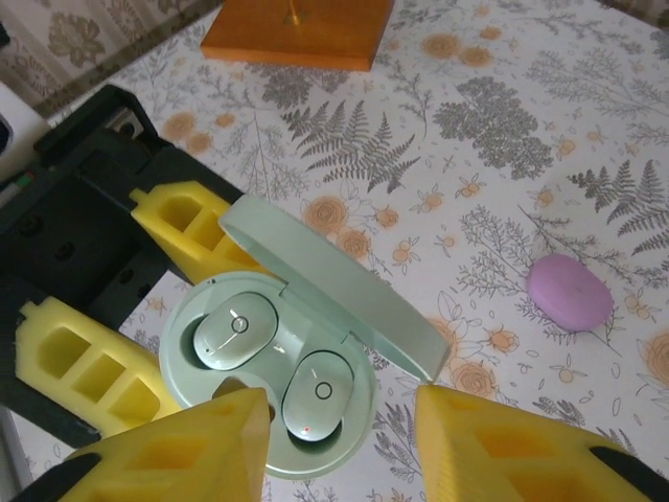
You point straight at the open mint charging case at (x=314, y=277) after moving 6 mm to the left and 31 mm up.
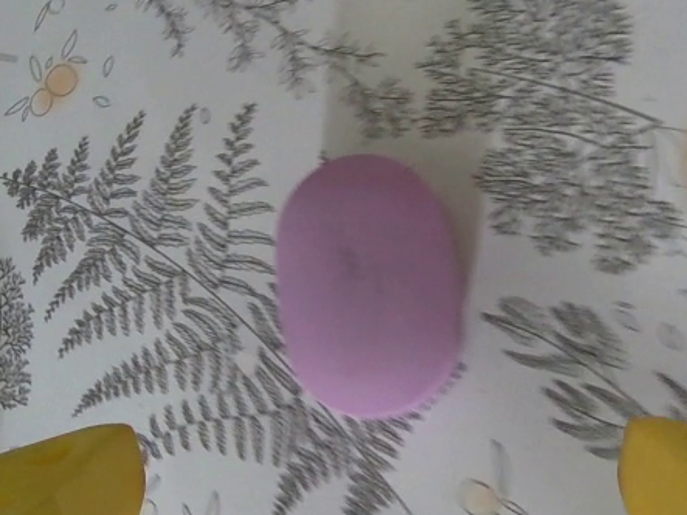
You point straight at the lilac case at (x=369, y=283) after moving 2 mm to the left and 3 mm up.
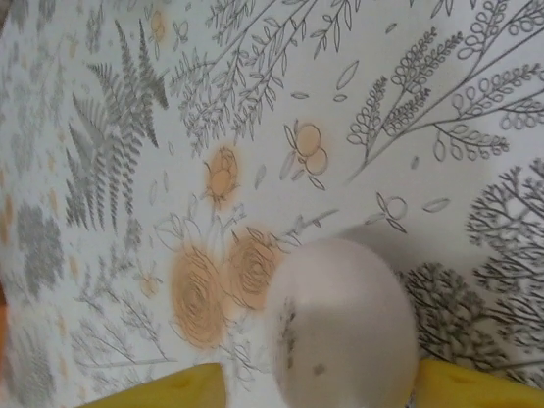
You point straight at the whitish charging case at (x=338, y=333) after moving 4 mm to the right and 16 mm up.
